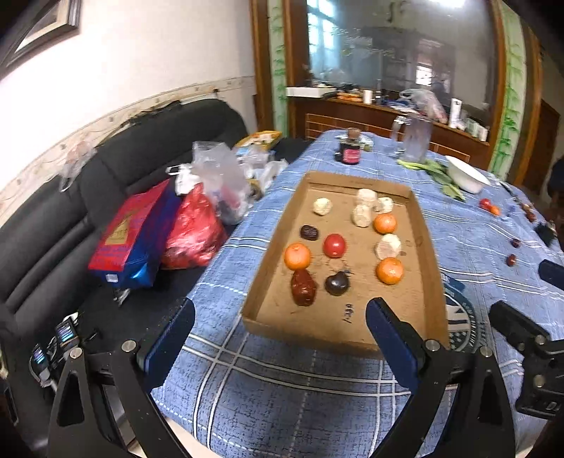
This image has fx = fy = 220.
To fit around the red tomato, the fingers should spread 1.2 inches.
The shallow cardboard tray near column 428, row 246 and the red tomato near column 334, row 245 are 5.4 inches apart.
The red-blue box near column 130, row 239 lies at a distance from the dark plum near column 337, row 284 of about 21.5 inches.
